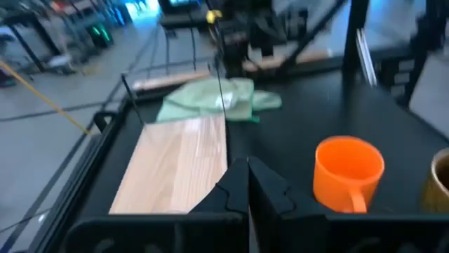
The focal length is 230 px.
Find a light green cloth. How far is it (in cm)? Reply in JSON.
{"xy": [210, 98], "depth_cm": 63.3}
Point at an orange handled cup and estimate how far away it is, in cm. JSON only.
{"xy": [348, 172], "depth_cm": 35.7}
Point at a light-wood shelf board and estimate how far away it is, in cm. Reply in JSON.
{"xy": [178, 161], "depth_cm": 44.0}
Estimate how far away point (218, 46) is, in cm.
44.3
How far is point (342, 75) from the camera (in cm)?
65.5
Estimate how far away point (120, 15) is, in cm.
431.0
